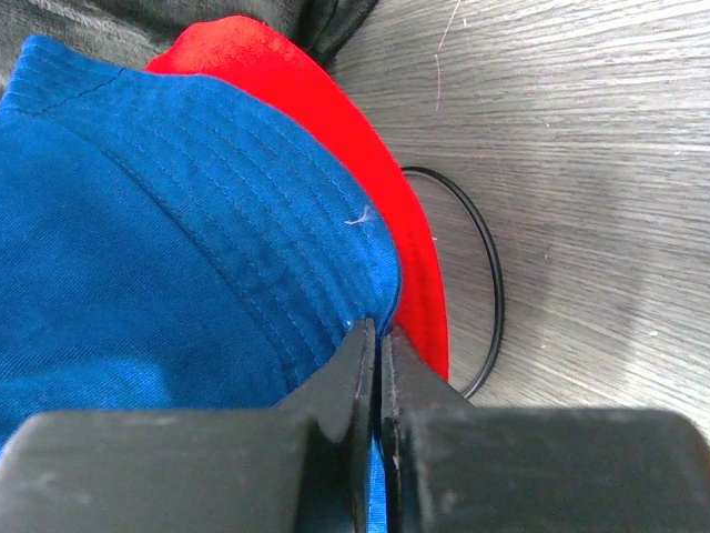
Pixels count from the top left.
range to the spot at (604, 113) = 7 inches
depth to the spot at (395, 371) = 4 inches
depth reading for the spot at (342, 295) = 5 inches
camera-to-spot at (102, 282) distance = 5 inches
